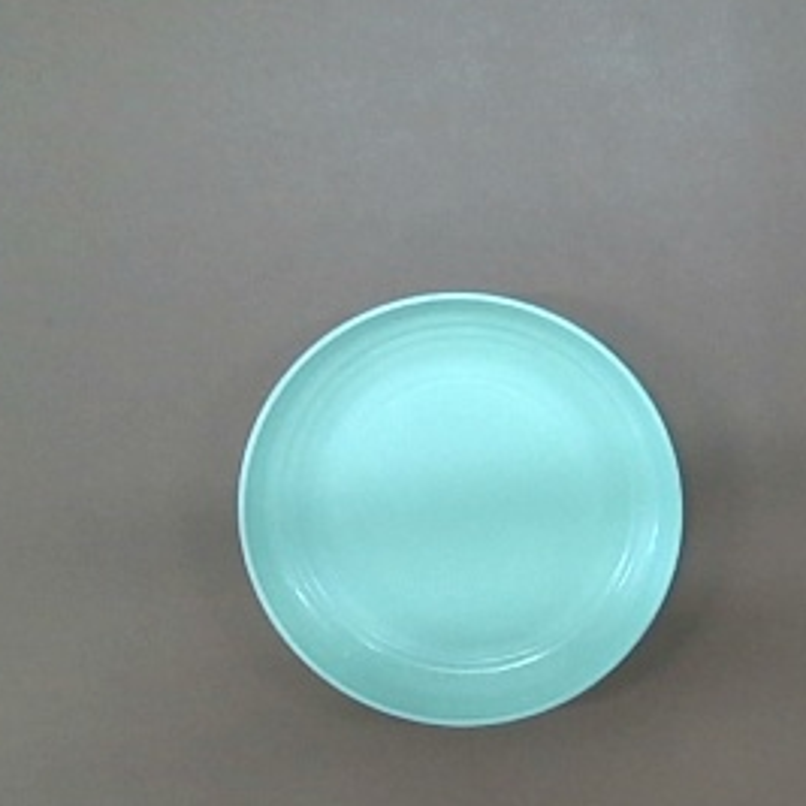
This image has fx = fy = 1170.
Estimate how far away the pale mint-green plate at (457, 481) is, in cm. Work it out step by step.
Actual span ≈ 19.7 cm
Edge pixels: (305, 355), (615, 664)
Span in pixels = √((615 − 305)² + (664 − 355)²) = 438 px
Depth = focal length × actual span ÷ span in pixels = 1170 × 19.7 ÷ 438 = 52.6 cm
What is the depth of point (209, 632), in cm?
55.6
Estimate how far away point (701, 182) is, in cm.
52.0
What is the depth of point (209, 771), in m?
0.569
